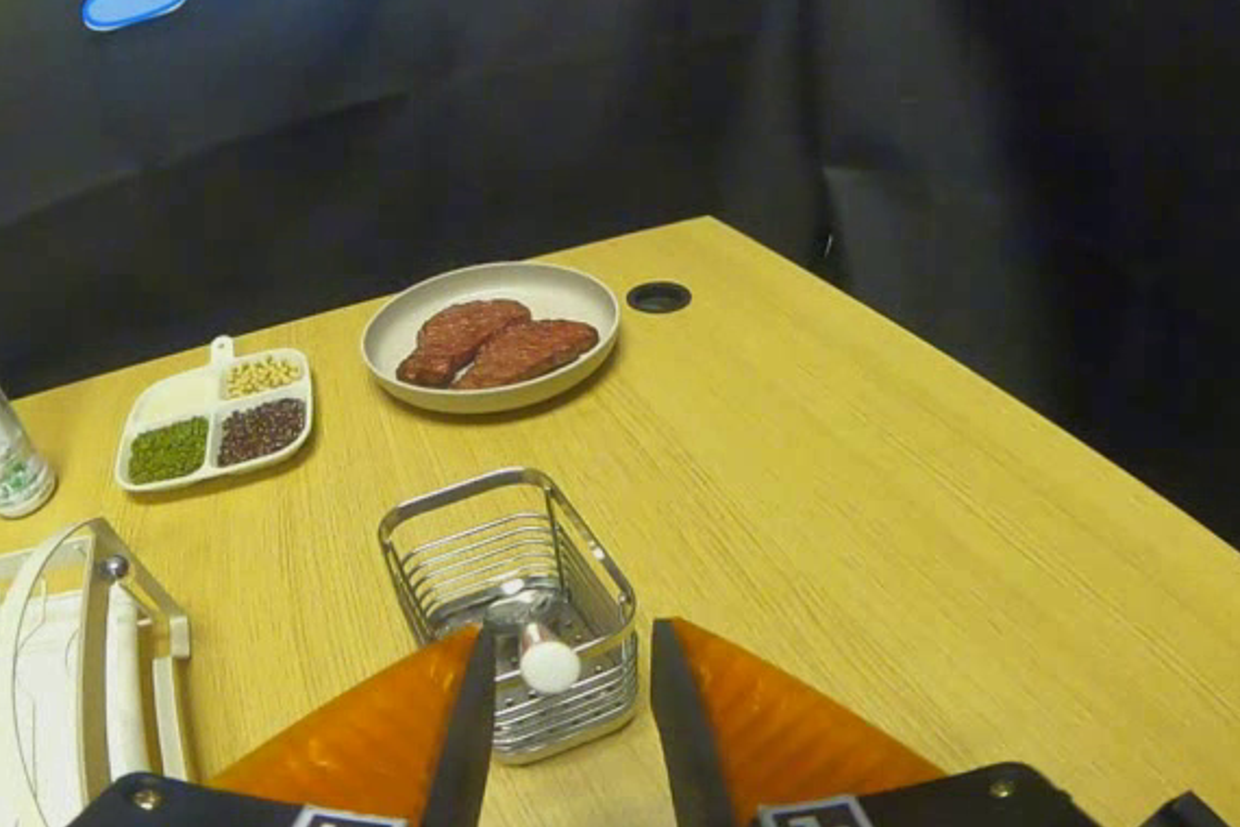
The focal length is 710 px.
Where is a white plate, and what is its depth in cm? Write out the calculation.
Location: (558, 290)
Edge pixels: (361, 345), (616, 331)
Span in pixels = √((616 - 361)² + (345 - 331)²) = 255 px
Actual span ≈ 19.2 cm
Depth = focal length · actual span / span in pixels = 710 · 19.2 / 255 = 53.5 cm
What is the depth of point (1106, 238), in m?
0.596
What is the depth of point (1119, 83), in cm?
50.9
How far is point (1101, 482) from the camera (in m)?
0.297
